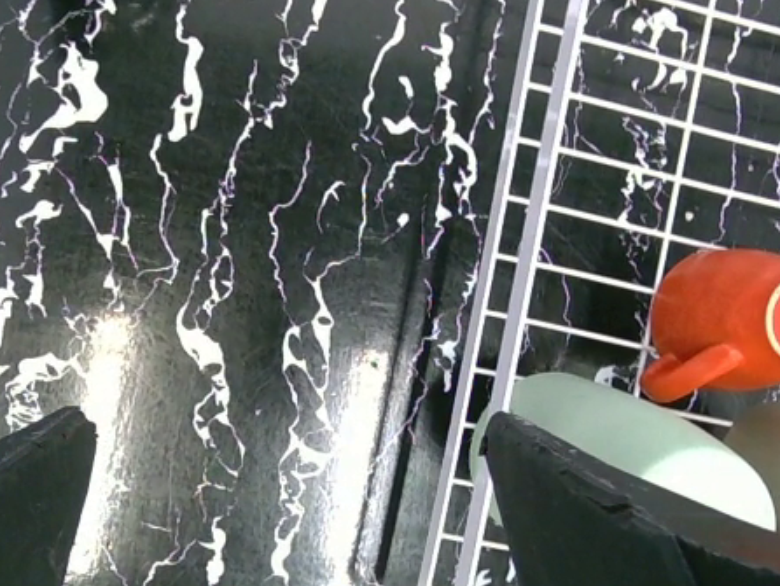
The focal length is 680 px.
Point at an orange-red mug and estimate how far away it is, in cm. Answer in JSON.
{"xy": [745, 319], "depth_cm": 26.7}
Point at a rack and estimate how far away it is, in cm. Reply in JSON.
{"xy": [509, 315], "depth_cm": 25.2}
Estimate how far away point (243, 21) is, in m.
0.341
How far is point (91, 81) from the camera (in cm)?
33.6
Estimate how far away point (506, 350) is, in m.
0.251
